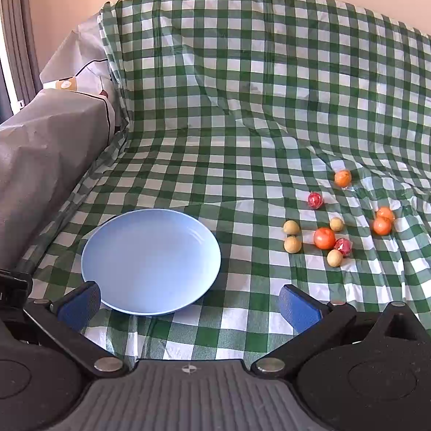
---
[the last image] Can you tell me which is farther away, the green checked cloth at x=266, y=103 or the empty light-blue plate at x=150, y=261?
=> The green checked cloth.
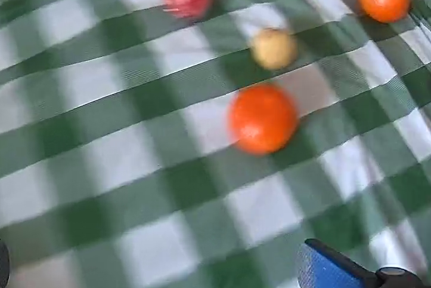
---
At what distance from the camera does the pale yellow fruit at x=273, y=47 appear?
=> 24.8 centimeters.
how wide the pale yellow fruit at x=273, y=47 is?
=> 2.8 centimeters.
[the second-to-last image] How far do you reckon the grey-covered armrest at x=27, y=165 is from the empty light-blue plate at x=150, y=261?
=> 24.6 centimeters.
